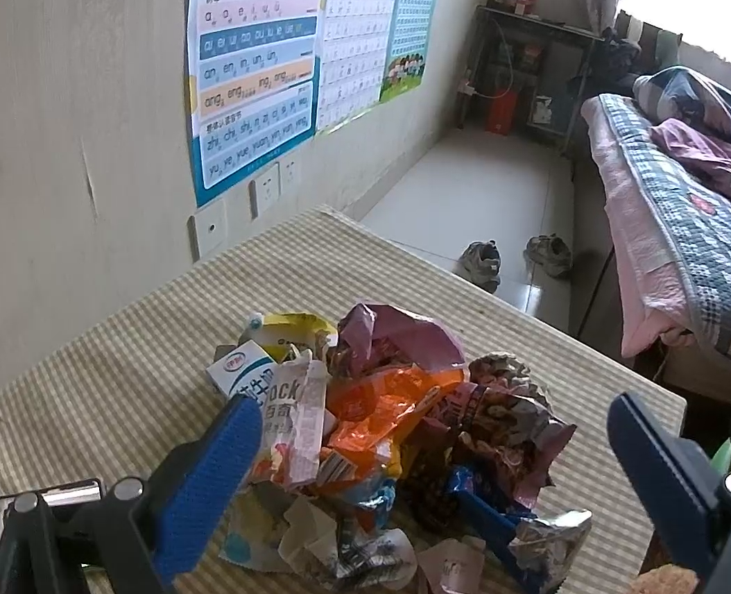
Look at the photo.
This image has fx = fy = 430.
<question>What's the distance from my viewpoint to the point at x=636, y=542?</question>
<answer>256 millimeters</answer>
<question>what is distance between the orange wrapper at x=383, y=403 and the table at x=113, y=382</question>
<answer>268 millimeters</answer>
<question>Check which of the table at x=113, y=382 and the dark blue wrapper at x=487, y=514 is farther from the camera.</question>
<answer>the table</answer>
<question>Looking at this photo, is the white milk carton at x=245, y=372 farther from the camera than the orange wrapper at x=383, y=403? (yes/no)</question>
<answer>yes</answer>
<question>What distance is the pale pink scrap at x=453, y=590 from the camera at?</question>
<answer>219 millimeters</answer>
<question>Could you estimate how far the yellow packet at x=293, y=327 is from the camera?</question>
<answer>378 millimeters</answer>
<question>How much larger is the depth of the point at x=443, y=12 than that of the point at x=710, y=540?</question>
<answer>1374 millimeters</answer>
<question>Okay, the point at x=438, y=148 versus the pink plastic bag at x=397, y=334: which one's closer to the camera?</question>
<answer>the pink plastic bag at x=397, y=334</answer>
